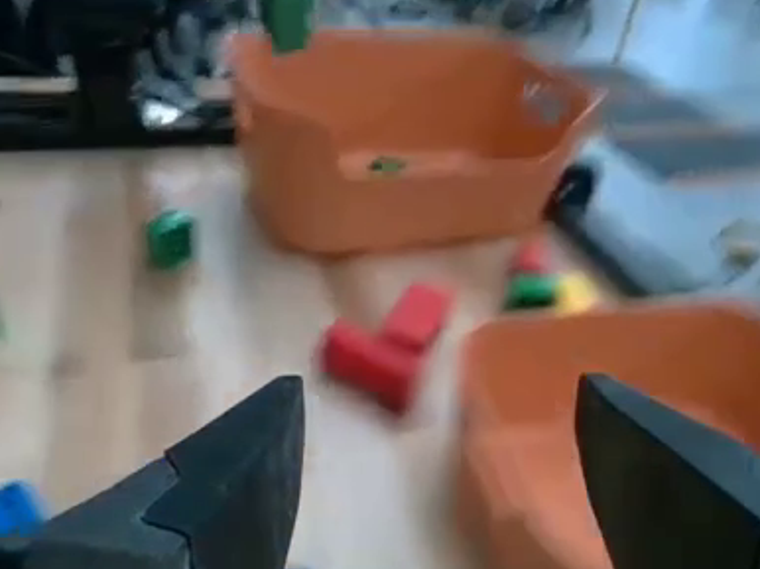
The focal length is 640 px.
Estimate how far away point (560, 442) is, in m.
0.364
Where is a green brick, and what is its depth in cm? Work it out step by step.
Location: (172, 227)
Edges: (170, 211), (170, 268)
Span in pixels = 268 − 211 = 57 px
True span ≈ 4.1 cm
Depth = focal length × true span ÷ span in pixels = 640 × 4.1 ÷ 57 = 46.0 cm
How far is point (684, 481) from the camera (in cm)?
7.3
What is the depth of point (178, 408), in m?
0.356
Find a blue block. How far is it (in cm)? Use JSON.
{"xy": [4, 512], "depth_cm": 27.0}
